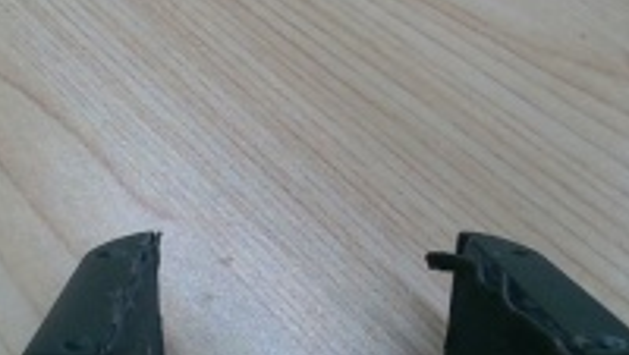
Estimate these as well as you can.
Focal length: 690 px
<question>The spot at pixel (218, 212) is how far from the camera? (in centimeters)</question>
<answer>About 12 cm</answer>
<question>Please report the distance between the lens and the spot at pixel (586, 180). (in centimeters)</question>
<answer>About 13 cm</answer>
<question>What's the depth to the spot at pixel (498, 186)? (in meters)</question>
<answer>About 0.13 m</answer>
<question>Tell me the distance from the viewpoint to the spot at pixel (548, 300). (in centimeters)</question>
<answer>About 8 cm</answer>
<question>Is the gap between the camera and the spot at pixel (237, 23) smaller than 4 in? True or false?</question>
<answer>False</answer>
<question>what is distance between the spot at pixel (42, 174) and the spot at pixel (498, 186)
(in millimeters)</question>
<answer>About 85 mm</answer>
